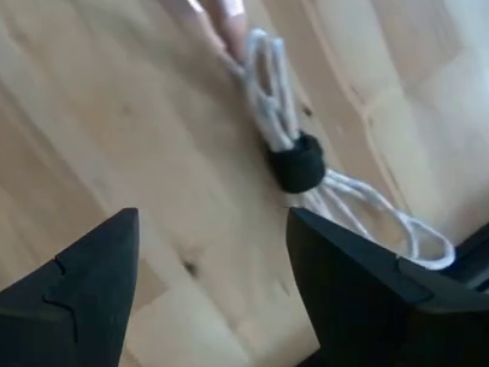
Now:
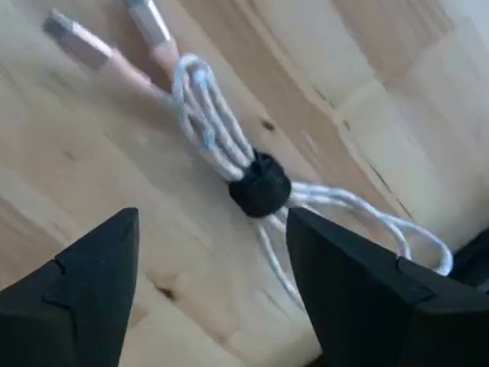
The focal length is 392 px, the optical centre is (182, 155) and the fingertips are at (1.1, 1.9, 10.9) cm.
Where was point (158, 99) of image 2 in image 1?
[228, 63]
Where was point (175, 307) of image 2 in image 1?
[195, 284]
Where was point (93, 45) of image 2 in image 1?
out of view
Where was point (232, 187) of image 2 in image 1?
[274, 160]
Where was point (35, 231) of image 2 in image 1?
[77, 186]
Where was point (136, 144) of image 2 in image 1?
[191, 109]
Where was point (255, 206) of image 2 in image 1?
[296, 180]
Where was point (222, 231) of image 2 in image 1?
[250, 207]
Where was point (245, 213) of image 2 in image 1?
[280, 188]
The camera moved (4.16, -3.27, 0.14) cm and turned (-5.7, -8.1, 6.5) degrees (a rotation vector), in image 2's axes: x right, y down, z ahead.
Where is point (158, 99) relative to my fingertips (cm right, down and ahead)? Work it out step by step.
Match in image 1: (228, 63)
Lens distortion: small
With the camera's turn undone = (228, 63) rotated by (5.7, 8.1, -6.5) degrees = (274, 10)
Shift in x = 274 − 158 = 116 px
Pixels from centre = 274 − 182 = 92 px
Depth = (focal length × move right − pixels from centre × move ahead) / shift = (392 × 4.16 − 92 × 0.14) / 116 = (1630.72 − 12.88) / 116 = 1617.84 / 116 = 13.9 cm
Right of the camera = (x − centre x) × depth / focal length = (158 − 182) × 13.9 / 392 = -0.9 cm
Down from the camera = (y − centre y) × depth / focal length = (99 − 155) × 13.9 / 392 = -2.0 cm
Offset = (right, down, depth) − fingertips = (-0.9, -2.0, 13.9) − (1.1, 1.9, 10.9) = (-2.0, -3.9, 3.0) cm
Between the fingers? no
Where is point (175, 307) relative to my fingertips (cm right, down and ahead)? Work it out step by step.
Match in image 1: (195, 284)
Lens distortion: small
With the camera's turn undone = (195, 284) rotated by (5.7, 8.1, -6.5) degrees = (262, 238)
Shift in x = 262 − 175 = 87 px
Pixels from centre = 262 − 182 = 80 px
Depth = (focal length × move right − pixels from centre × move ahead) / shift = (392 × 4.16 − 80 × 0.14) / 87 = (1630.72 − 11.2) / 87 = 1619.52 / 87 = 18.6 cm
Right of the camera = (x − centre x) × depth / focal length = (175 − 182) × 18.6 / 392 = -0.3 cm
Down from the camera = (y − centre y) × depth / focal length = (307 − 155) × 18.6 / 392 = 7.2 cm
Offset = (right, down, depth) − fingertips = (-0.3, 7.2, 18.6) − (1.1, 1.9, 10.9) = (-1.4, 5.3, 7.7) cm
Between the fingers? no
